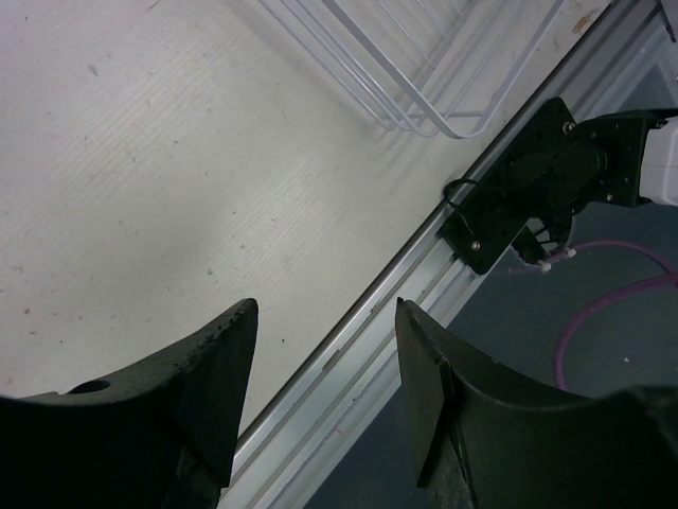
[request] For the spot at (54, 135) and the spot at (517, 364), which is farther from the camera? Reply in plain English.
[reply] Of the spot at (54, 135) and the spot at (517, 364), the one farther from the camera is the spot at (517, 364).
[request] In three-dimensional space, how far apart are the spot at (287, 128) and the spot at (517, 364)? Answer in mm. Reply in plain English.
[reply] The estimated distance from the spot at (517, 364) to the spot at (287, 128) is 362mm.
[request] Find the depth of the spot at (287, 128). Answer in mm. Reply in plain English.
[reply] The depth of the spot at (287, 128) is 337mm.
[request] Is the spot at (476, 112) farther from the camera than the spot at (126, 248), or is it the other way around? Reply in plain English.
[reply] Of the spot at (476, 112) and the spot at (126, 248), the one farther from the camera is the spot at (476, 112).
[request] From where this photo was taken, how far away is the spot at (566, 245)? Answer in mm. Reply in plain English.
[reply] The z-distance from the camera to the spot at (566, 245) is 473mm.
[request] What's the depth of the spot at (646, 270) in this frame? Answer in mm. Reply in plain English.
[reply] In camera coordinates, the spot at (646, 270) has a depth of 545mm.
